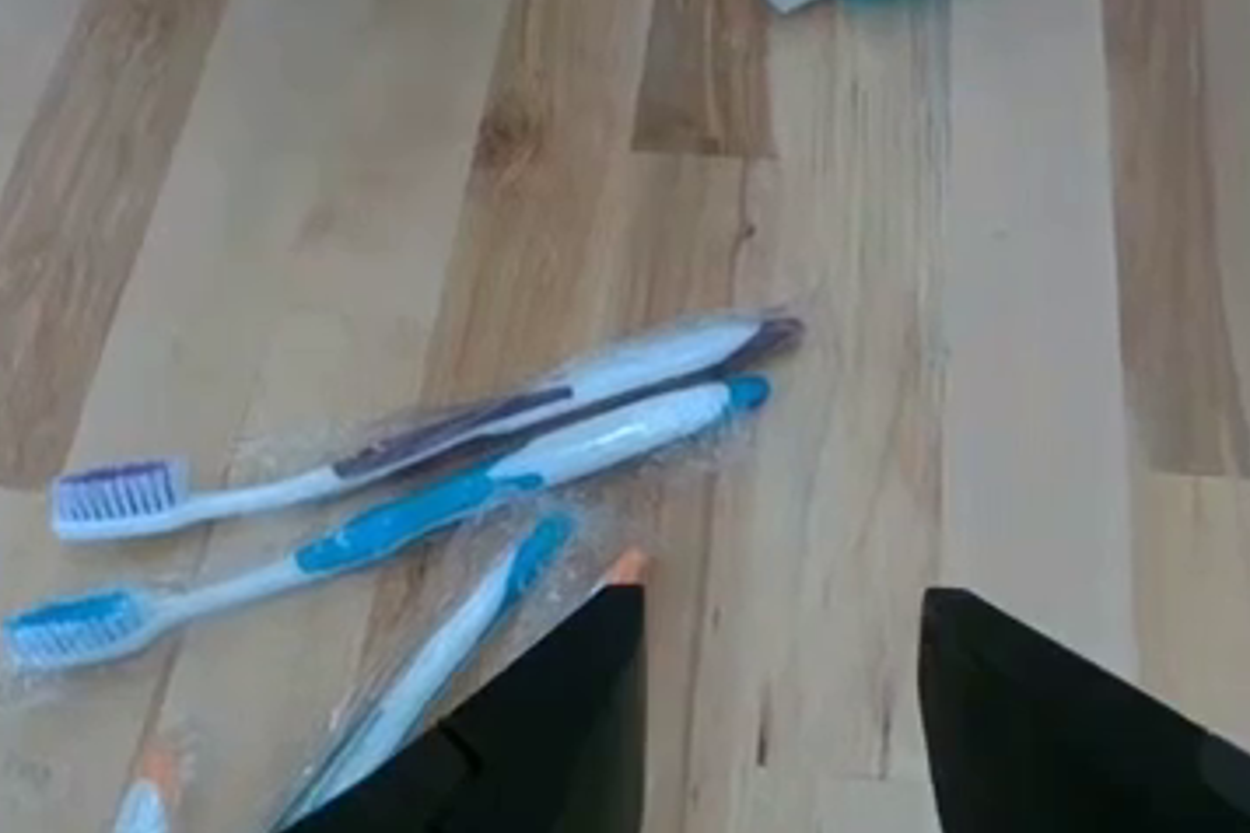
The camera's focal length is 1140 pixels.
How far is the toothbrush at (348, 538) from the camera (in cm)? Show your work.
Actual span ~ 18.3 cm
Edges: (12, 655), (763, 396)
Span in the image = sqrt((763 - 12)**2 + (655 - 396)**2) = 794 px
Distance = focal length * actual span / span in the image = 1140 * 18.3 / 794 = 26.3 cm
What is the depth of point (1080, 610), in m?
0.260
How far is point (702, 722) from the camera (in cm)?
25.3
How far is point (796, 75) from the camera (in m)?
0.326
